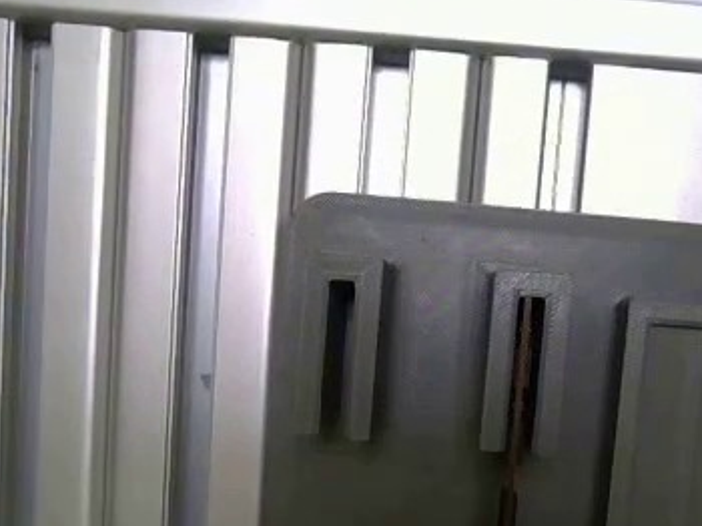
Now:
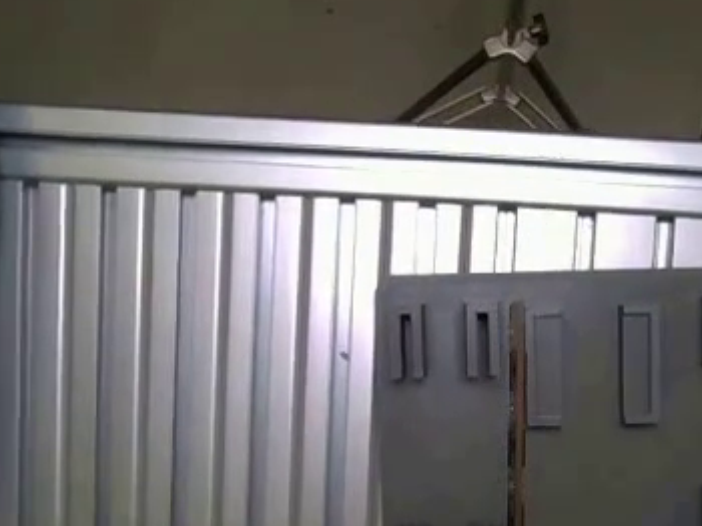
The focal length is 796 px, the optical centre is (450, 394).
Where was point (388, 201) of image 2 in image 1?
[305, 41]
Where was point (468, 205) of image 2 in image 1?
[483, 56]
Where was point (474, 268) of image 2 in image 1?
[493, 188]
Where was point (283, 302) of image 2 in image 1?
[69, 258]
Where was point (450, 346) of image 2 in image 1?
[433, 367]
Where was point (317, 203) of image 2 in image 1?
[147, 39]
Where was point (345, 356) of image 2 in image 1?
[205, 381]
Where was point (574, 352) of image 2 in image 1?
out of view
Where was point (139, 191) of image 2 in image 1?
out of view
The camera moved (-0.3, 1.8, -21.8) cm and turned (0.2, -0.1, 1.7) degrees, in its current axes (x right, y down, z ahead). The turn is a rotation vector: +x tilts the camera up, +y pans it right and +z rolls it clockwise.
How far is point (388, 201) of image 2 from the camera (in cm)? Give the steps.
Match in image 1: (305, 41)
Lens distortion: small
Without the rotation = (305, 41) rotated by (-0.2, 0.1, -1.7) degrees = (296, 49)
Parallax in y = 49 - 201 = -152 px
Pixels from centre = 49 - 394 = -345 px
Depth = (focal length · move down - pixels from centre · move ahead) / parallax = (796 · 1.8 - (-345) · (-21.8)) / (-152) = (1432.8 - 7521) / (-152) = -6088.2 / (-152) = 40.1 cm
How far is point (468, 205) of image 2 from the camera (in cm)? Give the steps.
Match in image 1: (483, 56)
Lens distortion: small
Without the rotation = (483, 56) rotated by (-0.2, 0.1, -1.7) degrees = (474, 58)
Parallax in y = 58 - 205 = -147 px
Pixels from centre = 58 - 394 = -336 px
Depth = (focal length · move down - pixels from centre · move ahead) / parallax = (796 · 1.8 - (-336) · (-21.8)) / (-147) = (1432.8 - 7324.8) / (-147) = -5892 / (-147) = 40.1 cm
